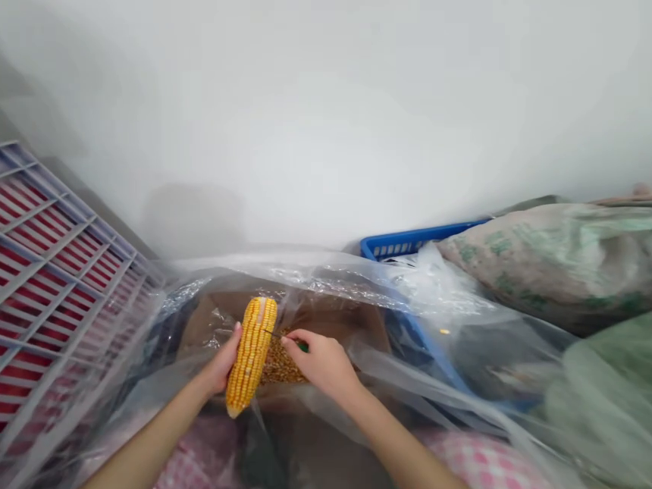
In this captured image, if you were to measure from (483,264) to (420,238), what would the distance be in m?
0.19

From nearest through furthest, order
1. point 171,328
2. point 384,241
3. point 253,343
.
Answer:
point 253,343 < point 171,328 < point 384,241

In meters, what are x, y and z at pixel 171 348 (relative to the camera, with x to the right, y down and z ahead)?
(-0.355, 0.319, 0.487)

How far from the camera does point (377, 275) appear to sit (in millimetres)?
555

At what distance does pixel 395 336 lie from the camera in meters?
0.46

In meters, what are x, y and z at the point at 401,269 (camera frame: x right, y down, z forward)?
(0.156, 0.073, 0.547)

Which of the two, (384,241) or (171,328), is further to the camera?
(384,241)

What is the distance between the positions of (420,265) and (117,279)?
613mm

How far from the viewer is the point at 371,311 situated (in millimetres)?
622

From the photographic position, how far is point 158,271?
51.5 cm

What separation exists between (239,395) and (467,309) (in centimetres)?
39.5

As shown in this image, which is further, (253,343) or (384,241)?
(384,241)

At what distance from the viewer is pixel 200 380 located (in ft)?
0.98

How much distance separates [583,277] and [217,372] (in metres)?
0.55

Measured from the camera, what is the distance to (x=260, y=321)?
37.4 cm

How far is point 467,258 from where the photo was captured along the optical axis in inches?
21.92

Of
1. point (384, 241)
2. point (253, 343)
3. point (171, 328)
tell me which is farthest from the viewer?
point (384, 241)

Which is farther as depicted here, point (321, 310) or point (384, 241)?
point (384, 241)

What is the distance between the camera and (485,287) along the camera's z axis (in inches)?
21.20

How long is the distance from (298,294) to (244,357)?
267 millimetres

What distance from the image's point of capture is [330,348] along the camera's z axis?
0.981 ft

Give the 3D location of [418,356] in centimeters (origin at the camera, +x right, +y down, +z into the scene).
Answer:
(14.0, 23.4, 40.3)

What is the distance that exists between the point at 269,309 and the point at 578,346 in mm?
396
